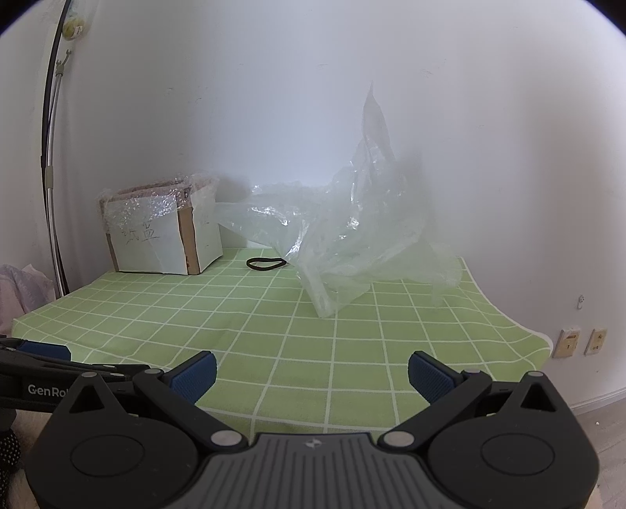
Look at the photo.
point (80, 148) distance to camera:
0.55 m
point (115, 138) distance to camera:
0.54 m
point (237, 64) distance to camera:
0.46 m
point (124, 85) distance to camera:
0.49 m
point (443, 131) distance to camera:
0.45 m
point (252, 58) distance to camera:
0.46 m
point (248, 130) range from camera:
0.51 m
